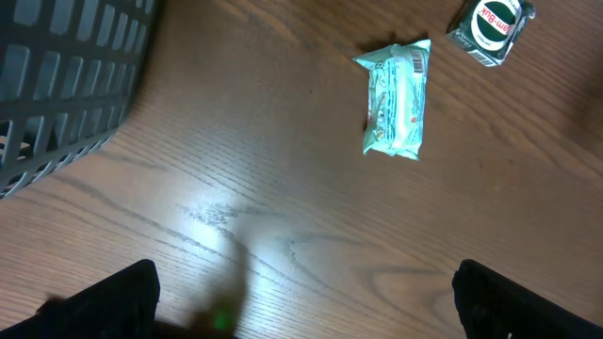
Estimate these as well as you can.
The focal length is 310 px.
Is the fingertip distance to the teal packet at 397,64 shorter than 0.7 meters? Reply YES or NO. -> YES
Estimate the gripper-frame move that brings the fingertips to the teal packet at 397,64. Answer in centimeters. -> 9.1 centimeters right, then 3.4 centimeters up, then 24.4 centimeters forward
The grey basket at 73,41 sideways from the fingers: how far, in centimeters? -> 12.8 centimeters left
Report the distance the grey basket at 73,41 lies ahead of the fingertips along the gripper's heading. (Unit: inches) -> ~4.4 inches
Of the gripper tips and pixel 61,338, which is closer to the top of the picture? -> the gripper tips
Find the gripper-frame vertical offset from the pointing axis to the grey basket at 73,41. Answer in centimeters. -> 6.2 centimeters up
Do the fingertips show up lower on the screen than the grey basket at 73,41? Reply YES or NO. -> YES
